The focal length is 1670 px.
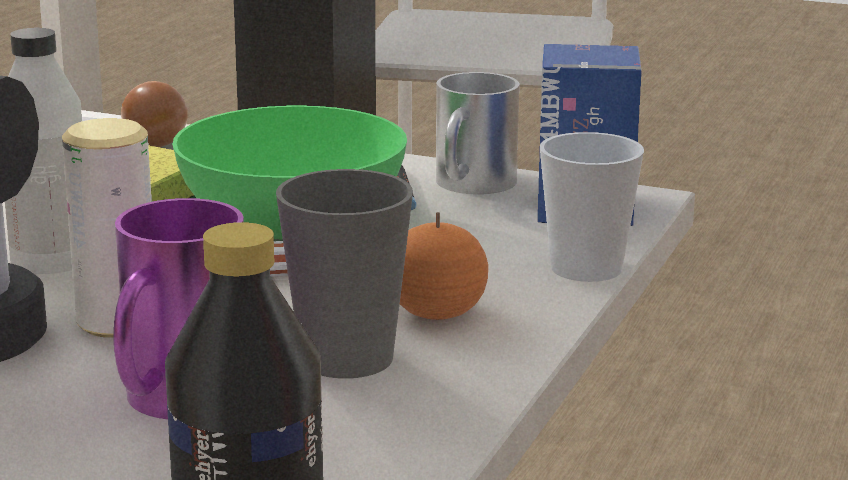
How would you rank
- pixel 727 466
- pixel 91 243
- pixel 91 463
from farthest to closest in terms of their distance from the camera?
pixel 727 466 > pixel 91 243 > pixel 91 463

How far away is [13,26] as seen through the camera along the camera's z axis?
16.455 feet

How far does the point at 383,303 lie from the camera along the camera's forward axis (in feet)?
3.30

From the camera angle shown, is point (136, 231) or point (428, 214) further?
point (428, 214)

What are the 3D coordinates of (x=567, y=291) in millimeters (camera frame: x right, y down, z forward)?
(99, 36, 1148)

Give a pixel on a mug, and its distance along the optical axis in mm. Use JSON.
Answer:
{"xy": [477, 132], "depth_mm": 1313}

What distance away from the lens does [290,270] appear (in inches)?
39.69

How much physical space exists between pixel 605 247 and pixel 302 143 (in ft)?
0.97

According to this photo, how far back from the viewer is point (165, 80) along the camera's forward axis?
447.2cm

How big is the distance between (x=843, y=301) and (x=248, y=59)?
1.23 meters

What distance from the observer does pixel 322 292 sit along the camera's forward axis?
99.4cm

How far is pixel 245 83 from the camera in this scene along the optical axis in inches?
103.47

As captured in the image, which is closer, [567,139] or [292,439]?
[292,439]

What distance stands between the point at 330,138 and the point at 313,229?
1.175 ft

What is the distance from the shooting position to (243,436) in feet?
2.33

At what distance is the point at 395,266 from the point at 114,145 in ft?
0.62

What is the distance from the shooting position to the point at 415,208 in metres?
1.30

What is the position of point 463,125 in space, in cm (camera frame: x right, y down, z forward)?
(3.1, -9.0, 131.3)

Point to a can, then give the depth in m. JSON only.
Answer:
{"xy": [94, 208], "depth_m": 1.038}
